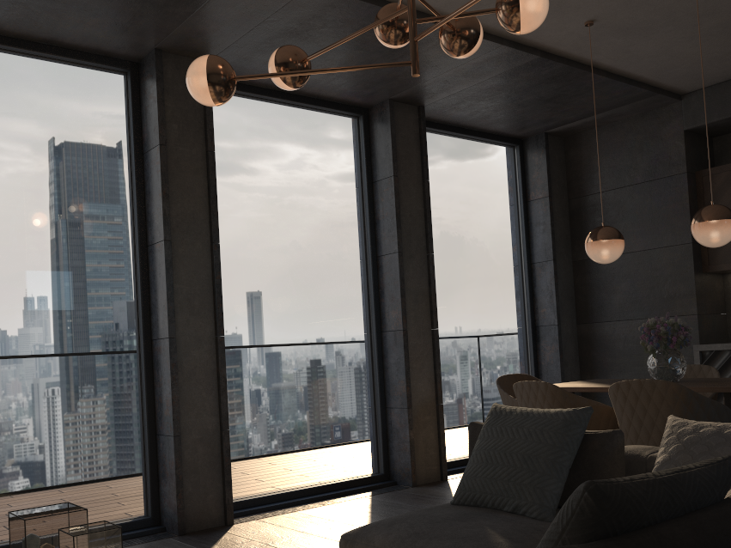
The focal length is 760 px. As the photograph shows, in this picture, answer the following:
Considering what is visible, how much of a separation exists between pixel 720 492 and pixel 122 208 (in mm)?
4091

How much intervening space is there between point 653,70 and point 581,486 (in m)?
5.26

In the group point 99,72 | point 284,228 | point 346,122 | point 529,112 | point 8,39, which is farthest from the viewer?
point 529,112

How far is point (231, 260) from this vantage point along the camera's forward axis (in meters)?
5.29

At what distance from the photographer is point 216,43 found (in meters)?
4.80

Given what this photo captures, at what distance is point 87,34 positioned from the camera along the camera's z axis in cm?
457

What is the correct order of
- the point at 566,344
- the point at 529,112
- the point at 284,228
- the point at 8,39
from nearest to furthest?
the point at 8,39 → the point at 284,228 → the point at 529,112 → the point at 566,344

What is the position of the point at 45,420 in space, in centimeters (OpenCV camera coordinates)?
(-188, 86, 439)

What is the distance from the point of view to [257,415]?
527 cm

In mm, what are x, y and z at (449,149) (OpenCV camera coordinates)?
(744, -1100, 6806)

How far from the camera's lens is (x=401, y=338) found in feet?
19.1

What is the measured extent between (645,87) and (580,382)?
266 centimetres

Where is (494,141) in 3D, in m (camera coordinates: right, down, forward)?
(1.20, -1.23, 7.16)

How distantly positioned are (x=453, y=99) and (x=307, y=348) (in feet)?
7.52

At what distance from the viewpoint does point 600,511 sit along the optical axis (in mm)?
1332

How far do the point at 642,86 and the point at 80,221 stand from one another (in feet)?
14.3

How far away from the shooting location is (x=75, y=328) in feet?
15.0

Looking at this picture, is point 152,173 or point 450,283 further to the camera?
point 450,283

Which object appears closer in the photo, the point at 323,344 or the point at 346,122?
the point at 323,344

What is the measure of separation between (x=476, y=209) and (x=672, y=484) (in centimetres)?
556

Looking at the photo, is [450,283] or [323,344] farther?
[450,283]

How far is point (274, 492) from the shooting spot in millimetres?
5275

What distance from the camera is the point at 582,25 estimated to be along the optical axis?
499 cm
